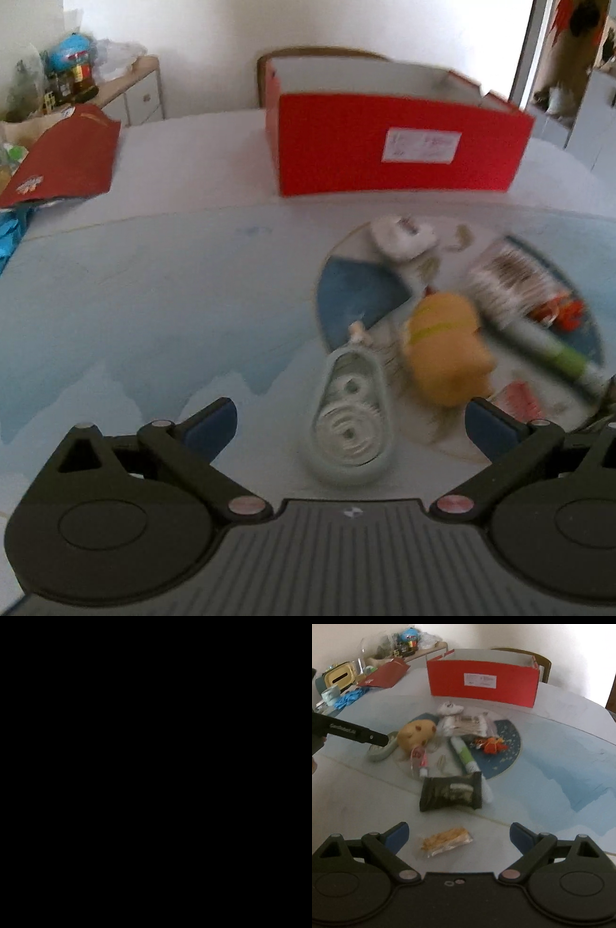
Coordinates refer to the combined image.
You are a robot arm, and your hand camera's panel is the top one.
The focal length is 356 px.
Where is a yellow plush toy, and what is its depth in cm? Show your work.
Pixel: (444, 351)
Opposite edges: (405, 361), (479, 334)
Size in the image = sqrt((479 - 405)**2 + (361 - 334)**2) = 79 px
Actual size ~ 4.3 cm
Distance from the camera = focal length * actual size / size in the image = 356 * 4.3 / 79 = 19.4 cm
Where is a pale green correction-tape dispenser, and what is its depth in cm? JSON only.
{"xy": [351, 427], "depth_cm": 17.9}
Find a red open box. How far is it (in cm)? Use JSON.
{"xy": [399, 142], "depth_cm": 31.0}
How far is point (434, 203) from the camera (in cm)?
35.3
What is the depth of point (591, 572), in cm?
3.4
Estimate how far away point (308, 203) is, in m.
0.329
